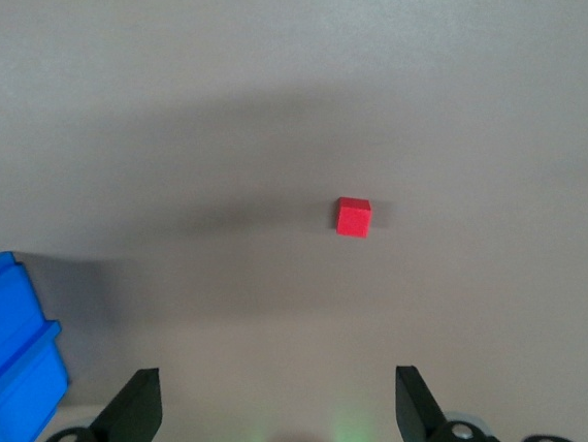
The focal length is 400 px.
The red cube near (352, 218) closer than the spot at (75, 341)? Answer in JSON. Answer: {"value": true}
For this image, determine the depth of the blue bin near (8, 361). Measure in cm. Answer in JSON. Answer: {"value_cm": 50.9}
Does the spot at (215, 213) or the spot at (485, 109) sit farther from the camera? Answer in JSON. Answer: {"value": "spot at (215, 213)"}
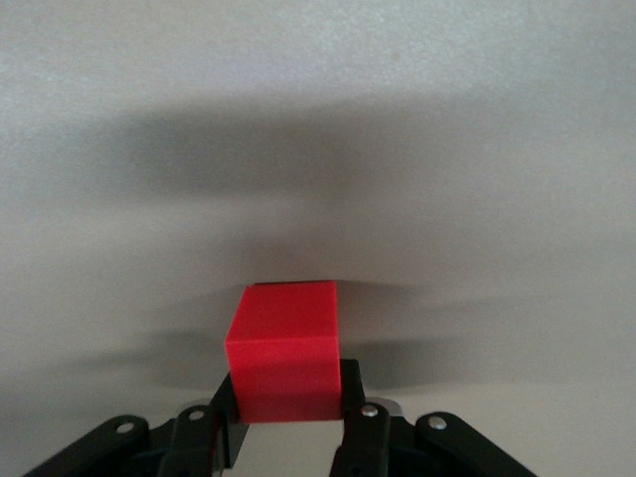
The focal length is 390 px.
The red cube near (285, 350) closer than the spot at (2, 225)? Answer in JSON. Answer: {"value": true}
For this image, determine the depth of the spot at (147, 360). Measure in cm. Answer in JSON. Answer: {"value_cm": 16.6}
